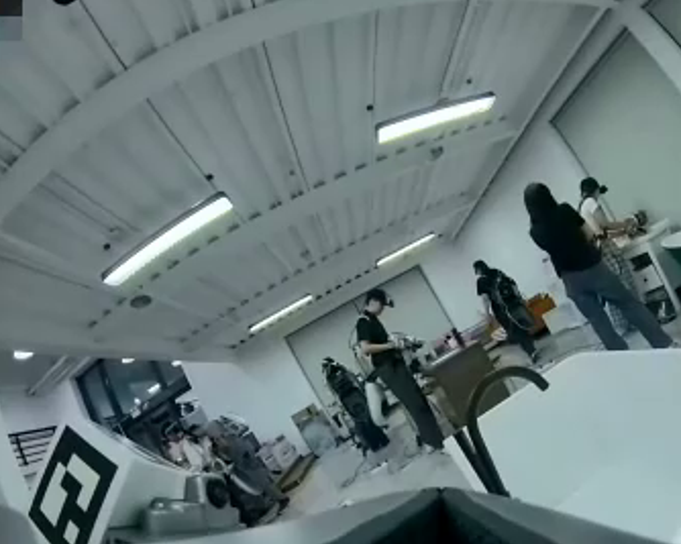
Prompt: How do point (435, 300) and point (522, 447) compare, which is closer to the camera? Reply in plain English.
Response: Between point (435, 300) and point (522, 447), the one closer to the camera is point (522, 447).

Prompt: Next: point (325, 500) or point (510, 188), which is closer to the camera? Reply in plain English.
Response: Of point (325, 500) and point (510, 188), the one in front from the camera's view is point (325, 500).

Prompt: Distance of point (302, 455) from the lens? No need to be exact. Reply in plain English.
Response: The depth of point (302, 455) is 5.0 metres.

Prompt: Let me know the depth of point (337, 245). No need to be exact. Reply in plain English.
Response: The camera sees point (337, 245) at a depth of 5.1 metres.

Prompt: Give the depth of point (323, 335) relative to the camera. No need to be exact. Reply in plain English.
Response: The picture puts point (323, 335) at a depth of 5.5 metres.

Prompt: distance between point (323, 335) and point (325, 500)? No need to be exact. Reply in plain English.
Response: A straight line from point (323, 335) to point (325, 500) would be 2.9 metres long.

